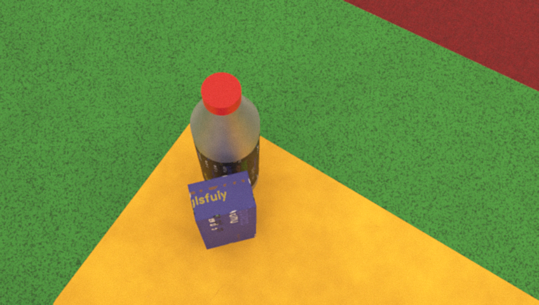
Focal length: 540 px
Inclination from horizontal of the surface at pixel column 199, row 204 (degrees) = 0 deg
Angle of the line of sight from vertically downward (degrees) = 22 deg
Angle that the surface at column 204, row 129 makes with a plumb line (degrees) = 24 deg
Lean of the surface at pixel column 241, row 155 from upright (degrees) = 0 deg
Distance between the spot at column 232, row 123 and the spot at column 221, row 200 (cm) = 7 cm
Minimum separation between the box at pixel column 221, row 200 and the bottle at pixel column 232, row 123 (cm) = 1 cm
